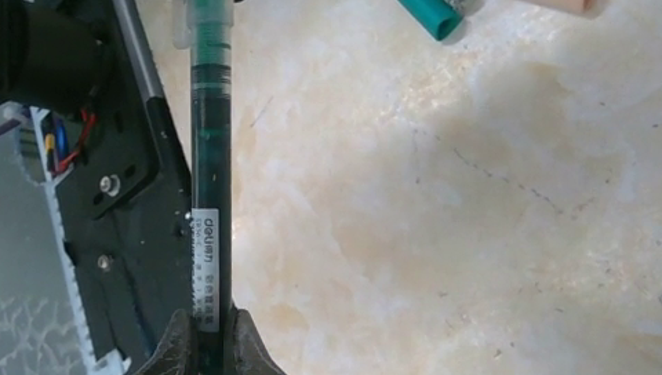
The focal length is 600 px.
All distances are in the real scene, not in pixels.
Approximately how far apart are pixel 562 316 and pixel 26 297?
363mm

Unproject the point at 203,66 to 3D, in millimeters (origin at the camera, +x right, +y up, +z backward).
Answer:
(-30, 28, -141)

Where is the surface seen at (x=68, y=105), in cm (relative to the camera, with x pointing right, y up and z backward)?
(-16.9, 5.4, -36.9)

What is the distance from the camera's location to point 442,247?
0.25m

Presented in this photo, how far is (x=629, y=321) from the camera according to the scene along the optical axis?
215 millimetres

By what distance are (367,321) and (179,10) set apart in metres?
0.17

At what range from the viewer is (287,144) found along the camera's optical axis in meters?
0.30

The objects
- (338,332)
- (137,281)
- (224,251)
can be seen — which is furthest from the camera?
(137,281)

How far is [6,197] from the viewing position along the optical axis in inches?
17.51

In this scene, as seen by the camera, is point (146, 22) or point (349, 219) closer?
point (349, 219)

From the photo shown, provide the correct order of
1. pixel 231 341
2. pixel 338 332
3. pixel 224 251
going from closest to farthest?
pixel 231 341 → pixel 224 251 → pixel 338 332

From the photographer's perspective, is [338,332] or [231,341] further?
[338,332]

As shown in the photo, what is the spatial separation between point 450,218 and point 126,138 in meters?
0.21

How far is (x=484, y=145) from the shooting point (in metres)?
0.25

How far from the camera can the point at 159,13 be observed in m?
0.37

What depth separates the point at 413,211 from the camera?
10.34 inches

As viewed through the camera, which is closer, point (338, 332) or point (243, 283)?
point (338, 332)

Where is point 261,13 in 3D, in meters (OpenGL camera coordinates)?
(-0.038, 0.092, -0.322)

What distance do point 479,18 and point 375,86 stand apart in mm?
50

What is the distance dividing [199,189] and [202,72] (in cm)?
2.8

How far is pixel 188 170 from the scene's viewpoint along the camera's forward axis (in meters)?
0.35

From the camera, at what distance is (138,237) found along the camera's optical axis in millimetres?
354

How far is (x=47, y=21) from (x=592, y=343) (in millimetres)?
330
